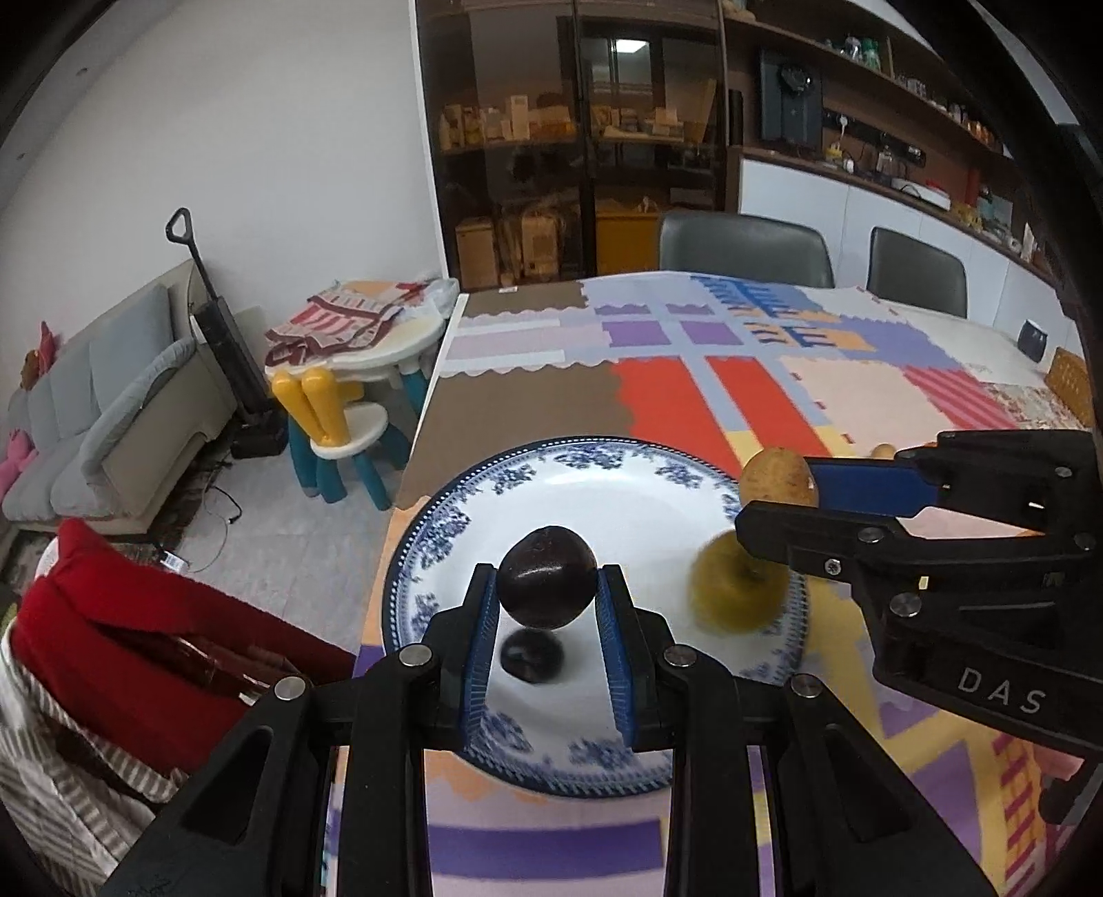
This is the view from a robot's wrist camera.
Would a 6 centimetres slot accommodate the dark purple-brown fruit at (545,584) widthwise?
yes
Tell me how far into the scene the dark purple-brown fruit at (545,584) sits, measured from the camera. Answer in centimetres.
10.7 centimetres
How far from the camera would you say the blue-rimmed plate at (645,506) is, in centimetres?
24.7 centimetres
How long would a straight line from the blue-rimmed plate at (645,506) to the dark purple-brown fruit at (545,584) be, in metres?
0.152 metres
